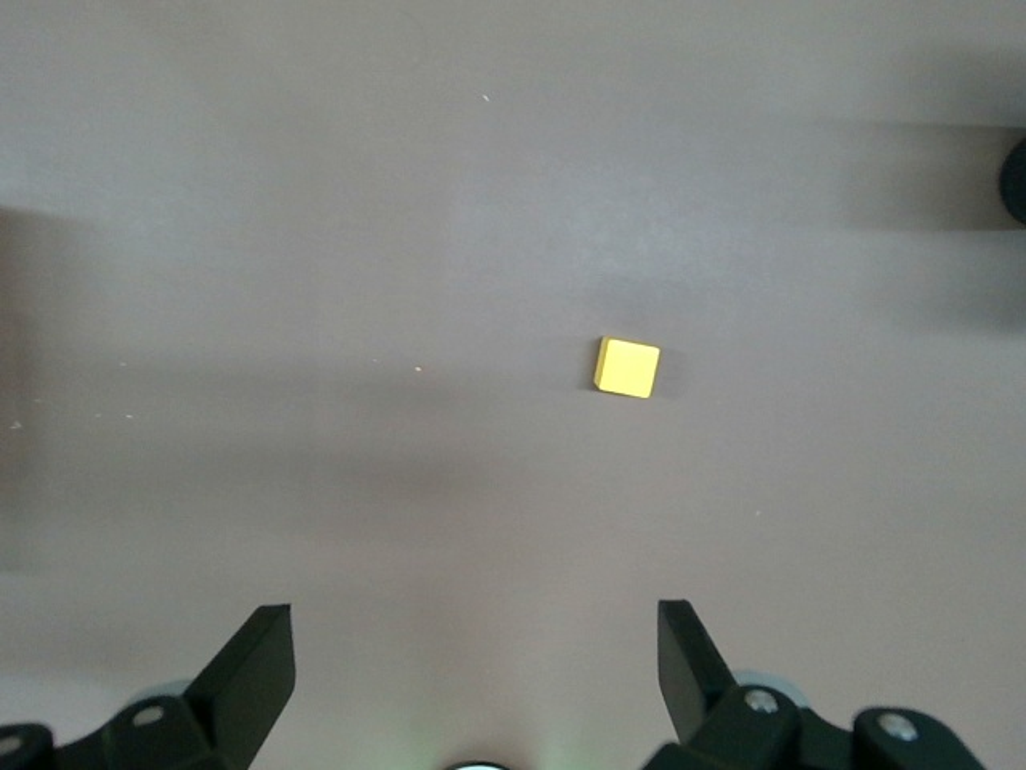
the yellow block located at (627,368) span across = 5.9 cm
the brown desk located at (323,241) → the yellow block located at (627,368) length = 33.0 cm
